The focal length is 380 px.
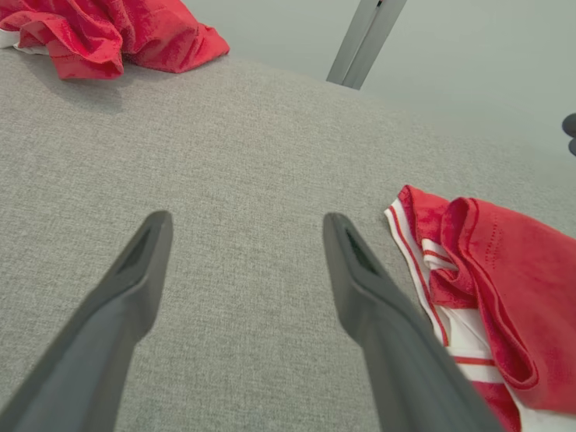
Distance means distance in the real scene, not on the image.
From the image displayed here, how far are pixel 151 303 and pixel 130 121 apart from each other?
232 mm

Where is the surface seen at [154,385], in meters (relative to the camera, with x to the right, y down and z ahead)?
(-0.061, 0.079, 0.170)

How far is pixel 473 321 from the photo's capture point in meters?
0.237

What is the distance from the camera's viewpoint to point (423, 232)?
269mm

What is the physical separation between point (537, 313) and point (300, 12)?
622mm

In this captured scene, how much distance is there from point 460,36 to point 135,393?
0.796 metres

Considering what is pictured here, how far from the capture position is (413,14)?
27.45 inches

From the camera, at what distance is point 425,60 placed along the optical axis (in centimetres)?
75.9

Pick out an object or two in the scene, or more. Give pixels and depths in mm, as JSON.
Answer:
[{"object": "crumpled garment", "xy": [104, 15], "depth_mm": 260}]

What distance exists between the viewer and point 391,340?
7.3 centimetres

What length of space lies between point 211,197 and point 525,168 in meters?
0.375

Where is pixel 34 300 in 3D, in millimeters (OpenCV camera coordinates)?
(-124, 42, 171)

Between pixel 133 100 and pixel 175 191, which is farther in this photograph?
pixel 133 100

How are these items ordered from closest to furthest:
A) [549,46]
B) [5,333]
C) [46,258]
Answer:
[5,333] < [46,258] < [549,46]

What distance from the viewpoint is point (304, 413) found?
0.189 meters

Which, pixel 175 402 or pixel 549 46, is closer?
pixel 175 402

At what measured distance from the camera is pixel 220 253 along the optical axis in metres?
0.224

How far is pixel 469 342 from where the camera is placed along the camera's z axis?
225mm
